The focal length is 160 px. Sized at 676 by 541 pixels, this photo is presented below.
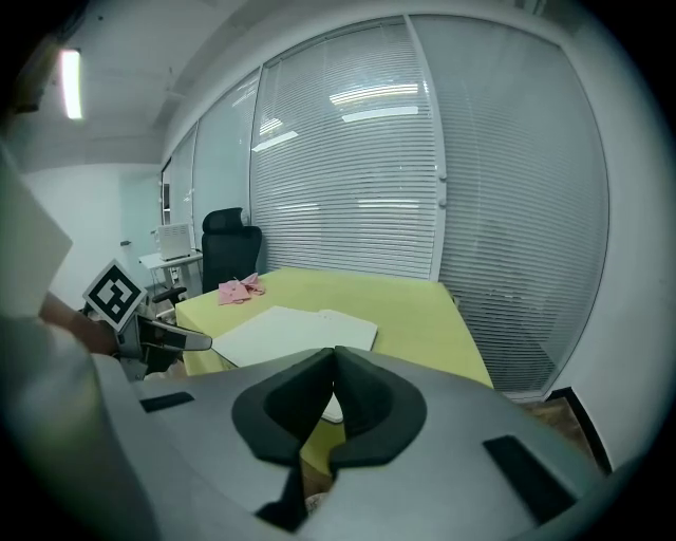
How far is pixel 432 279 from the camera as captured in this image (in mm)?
604

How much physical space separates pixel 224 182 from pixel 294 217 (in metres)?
0.775

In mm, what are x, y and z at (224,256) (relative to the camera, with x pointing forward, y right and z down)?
(894, -736, -75)

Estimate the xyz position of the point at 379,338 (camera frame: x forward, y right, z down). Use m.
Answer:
(0.287, 0.079, 0.137)

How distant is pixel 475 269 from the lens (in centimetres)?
54.6

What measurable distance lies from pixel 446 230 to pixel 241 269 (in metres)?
1.102

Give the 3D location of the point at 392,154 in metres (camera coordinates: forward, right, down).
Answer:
(0.563, 0.223, -0.472)

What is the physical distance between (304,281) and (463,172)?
78.1 cm

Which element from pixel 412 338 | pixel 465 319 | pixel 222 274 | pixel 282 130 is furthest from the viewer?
pixel 222 274

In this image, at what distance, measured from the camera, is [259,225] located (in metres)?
0.925

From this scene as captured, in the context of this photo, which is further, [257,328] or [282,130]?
[282,130]

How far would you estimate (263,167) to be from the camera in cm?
82.2

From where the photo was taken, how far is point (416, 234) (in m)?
0.603

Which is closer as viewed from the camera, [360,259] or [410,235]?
[410,235]

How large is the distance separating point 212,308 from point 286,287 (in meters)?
0.251

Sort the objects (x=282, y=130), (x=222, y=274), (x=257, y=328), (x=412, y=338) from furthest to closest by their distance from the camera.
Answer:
(x=222, y=274)
(x=282, y=130)
(x=257, y=328)
(x=412, y=338)

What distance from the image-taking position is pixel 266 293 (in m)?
0.505

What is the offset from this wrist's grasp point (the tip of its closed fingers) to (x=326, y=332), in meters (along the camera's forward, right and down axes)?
(0.189, -0.016, 0.072)

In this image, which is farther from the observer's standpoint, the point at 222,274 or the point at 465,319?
the point at 222,274

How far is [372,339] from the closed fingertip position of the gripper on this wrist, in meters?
0.194

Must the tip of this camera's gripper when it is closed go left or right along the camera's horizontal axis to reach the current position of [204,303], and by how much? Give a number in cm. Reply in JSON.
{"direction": "left", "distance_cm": 41.0}

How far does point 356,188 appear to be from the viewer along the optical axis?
0.655m

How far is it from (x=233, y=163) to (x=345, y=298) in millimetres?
1237

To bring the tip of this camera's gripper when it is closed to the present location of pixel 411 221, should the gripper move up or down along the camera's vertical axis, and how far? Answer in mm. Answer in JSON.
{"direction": "up", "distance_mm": 242}

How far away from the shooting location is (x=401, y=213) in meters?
0.608

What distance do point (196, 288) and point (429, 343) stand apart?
198.1cm

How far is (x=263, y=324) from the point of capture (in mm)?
319
